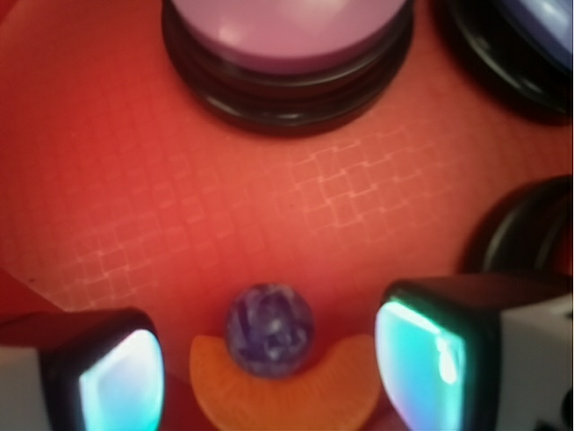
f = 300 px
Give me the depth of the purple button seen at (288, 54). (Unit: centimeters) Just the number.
7.3
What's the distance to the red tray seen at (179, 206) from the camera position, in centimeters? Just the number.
10.1
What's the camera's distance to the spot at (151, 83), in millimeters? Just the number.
106
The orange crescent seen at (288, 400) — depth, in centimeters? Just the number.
8.2
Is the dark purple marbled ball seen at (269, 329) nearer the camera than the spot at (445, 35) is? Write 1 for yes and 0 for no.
1
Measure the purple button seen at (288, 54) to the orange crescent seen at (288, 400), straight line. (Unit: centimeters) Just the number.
9.3
